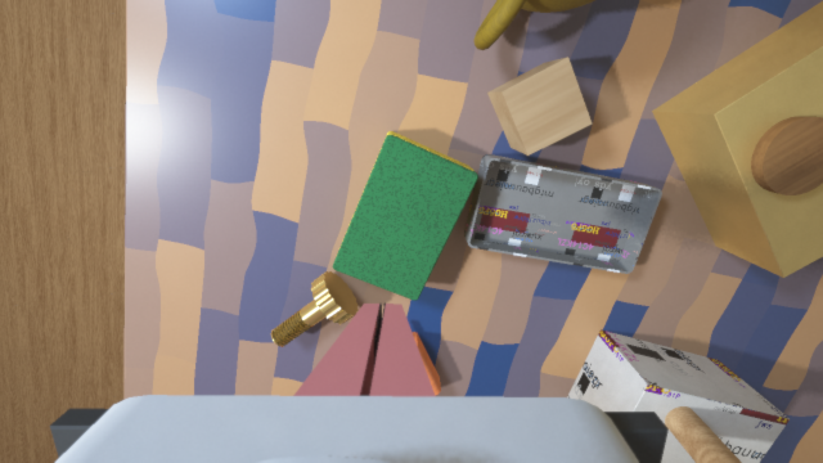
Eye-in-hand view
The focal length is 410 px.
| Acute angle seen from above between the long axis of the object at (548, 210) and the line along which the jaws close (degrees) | 10 |
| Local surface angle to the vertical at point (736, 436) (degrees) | 90 |
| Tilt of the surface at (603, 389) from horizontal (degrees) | 90 |
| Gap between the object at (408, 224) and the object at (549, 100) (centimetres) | 3 |
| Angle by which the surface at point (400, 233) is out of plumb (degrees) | 90 |
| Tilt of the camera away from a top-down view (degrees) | 18 |
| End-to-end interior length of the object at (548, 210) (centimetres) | 12 |
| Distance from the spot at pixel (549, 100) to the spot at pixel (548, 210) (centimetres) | 9 |
